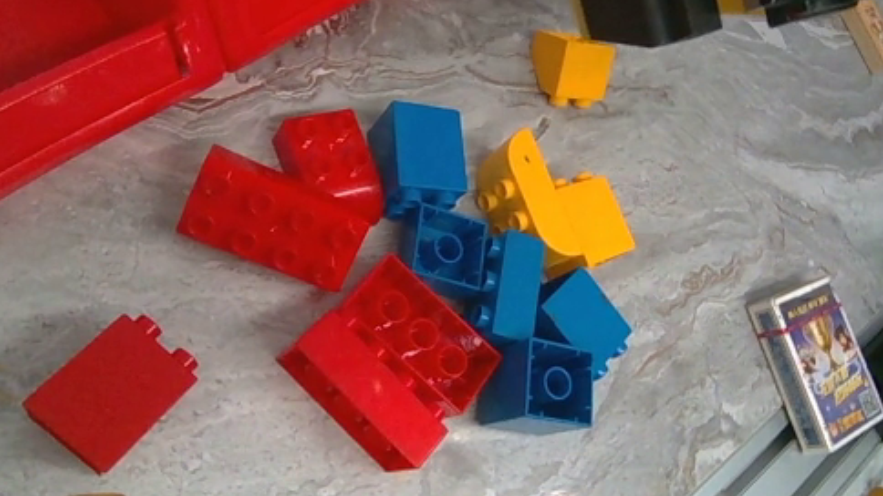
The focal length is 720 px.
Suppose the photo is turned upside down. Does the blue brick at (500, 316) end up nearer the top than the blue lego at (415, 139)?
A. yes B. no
A
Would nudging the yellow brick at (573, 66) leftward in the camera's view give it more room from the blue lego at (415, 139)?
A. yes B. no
B
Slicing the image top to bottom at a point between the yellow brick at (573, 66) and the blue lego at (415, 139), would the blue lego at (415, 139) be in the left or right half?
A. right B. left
B
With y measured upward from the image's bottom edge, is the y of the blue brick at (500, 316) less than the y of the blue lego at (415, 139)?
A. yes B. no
A
